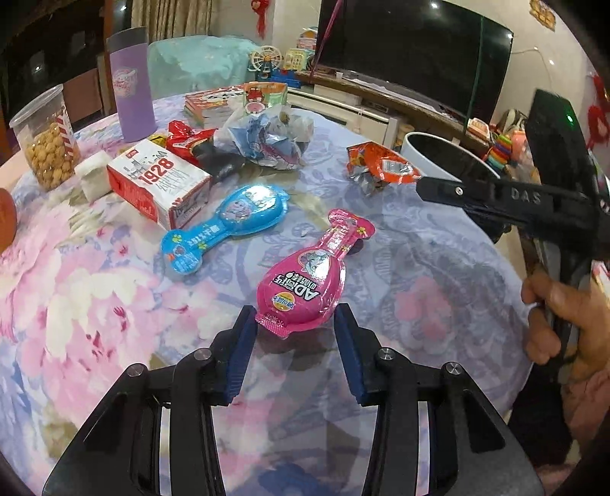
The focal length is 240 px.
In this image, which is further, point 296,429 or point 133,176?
point 133,176

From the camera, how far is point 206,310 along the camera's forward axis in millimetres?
131

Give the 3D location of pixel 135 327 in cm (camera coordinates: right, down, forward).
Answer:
(-9.8, 4.7, 11.5)

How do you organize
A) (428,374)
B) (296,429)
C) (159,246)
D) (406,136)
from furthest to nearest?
(406,136), (159,246), (296,429), (428,374)

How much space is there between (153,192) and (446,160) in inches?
18.62

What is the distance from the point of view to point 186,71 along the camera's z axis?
121.4 centimetres

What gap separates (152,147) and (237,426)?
0.212 metres

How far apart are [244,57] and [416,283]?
202.0cm

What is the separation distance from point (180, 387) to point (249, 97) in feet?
0.841

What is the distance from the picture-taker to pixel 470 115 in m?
0.818

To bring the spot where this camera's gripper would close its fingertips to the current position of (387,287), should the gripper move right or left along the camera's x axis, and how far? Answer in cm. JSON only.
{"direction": "right", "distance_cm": 6.5}

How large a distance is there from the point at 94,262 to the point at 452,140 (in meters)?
1.419

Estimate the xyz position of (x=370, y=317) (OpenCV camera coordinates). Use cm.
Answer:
(4.8, 4.1, 13.7)

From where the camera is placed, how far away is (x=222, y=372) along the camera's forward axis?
71 millimetres

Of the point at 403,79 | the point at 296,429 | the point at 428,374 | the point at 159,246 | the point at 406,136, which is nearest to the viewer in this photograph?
the point at 428,374

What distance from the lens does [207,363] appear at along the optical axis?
0.072 meters

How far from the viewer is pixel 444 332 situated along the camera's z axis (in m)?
0.132

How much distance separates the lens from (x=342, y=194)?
215 mm

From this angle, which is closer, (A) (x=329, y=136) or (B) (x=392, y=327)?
(B) (x=392, y=327)

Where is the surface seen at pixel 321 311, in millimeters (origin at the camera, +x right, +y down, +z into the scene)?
(14, 30, 112)

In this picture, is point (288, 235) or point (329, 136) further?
point (329, 136)

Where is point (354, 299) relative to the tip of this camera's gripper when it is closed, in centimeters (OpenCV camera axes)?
(3.9, -0.4, 1.4)

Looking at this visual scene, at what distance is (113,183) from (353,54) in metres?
1.584

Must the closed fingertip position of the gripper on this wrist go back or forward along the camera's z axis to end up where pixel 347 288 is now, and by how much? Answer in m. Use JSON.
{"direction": "forward", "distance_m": 0.019}

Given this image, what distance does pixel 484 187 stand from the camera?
4.31 inches

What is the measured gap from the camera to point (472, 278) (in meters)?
0.164

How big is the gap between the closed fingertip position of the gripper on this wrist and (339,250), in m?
0.050
